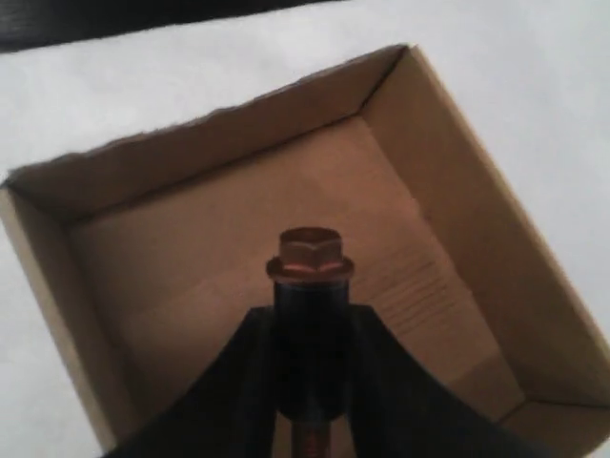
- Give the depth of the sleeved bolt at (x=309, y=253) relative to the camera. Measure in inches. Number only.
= 3.9
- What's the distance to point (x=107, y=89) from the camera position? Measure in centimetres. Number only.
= 19.2
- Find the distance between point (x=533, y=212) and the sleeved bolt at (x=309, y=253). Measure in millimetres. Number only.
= 164
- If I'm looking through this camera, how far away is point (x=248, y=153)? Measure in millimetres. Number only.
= 198
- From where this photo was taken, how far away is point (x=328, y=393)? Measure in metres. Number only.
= 0.104
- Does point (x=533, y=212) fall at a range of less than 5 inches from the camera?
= Nope.
